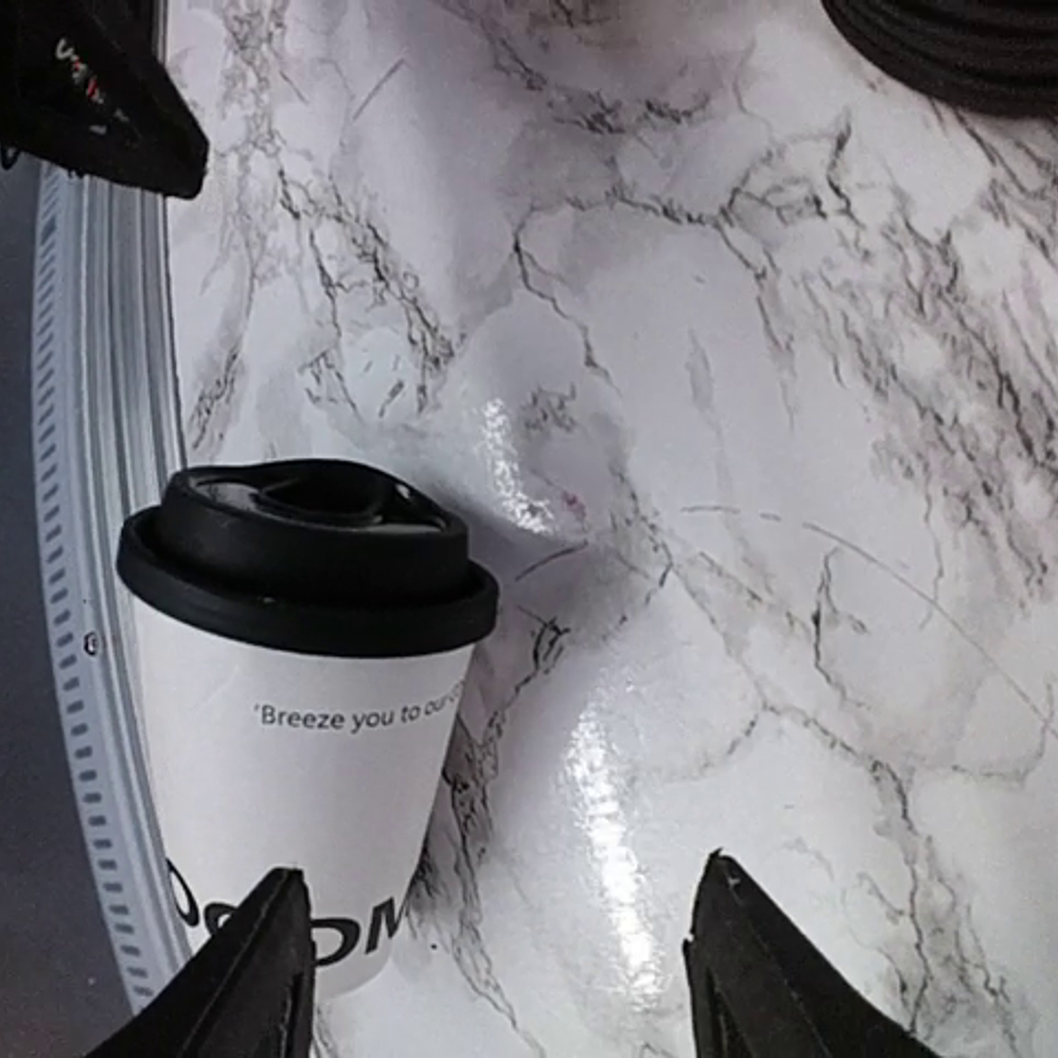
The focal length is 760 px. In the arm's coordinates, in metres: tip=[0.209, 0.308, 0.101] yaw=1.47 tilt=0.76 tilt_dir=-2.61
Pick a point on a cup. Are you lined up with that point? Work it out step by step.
Cup: at (314, 605)
Where the gripper would land if lowered vertically: (685, 781)
Offset right in the image ~ -0.048 m
Offset up in the image ~ 0.042 m
Image right, in the arm's axes = (cos(yaw), sin(yaw)) = (cos(1.47), sin(1.47)) = (0.101, 0.995)
Image up, in the arm's axes = (-sin(yaw), cos(yaw)) = (-0.995, 0.101)
Move = offset right * image right + offset up * image up = -0.048 * (0.101, 0.995) + 0.042 * (-0.995, 0.101) = (-0.047, -0.044) m
Goal = tip + move = (0.209, 0.308) + (-0.047, -0.044) = (0.162, 0.264) m
Length of the move = sqrt((-0.047)**2 + (-0.044)**2) = 0.064 m
Lined up (within 0.02 m)? 0.064 >= 0.02, so no
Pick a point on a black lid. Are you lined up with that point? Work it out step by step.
Black lid: at (307, 556)
Where the gripper would land if lowered vertically: (685, 781)
Offset right in the image ~ -0.048 m
Offset up in the image ~ 0.051 m
Image right, in the arm's axes = (cos(yaw), sin(yaw)) = (cos(1.47), sin(1.47)) = (0.101, 0.995)
Image up, in the arm's axes = (-sin(yaw), cos(yaw)) = (-0.995, 0.101)
Move = offset right * image right + offset up * image up = -0.048 * (0.101, 0.995) + 0.051 * (-0.995, 0.101) = (-0.056, -0.043) m
Goal = tip + move = (0.209, 0.308) + (-0.056, -0.043) = (0.153, 0.265) m
Length of the move = sqrt((-0.056)**2 + (-0.043)**2) = 0.071 m
Lined up (within 0.02 m)? 0.071 >= 0.02, so no
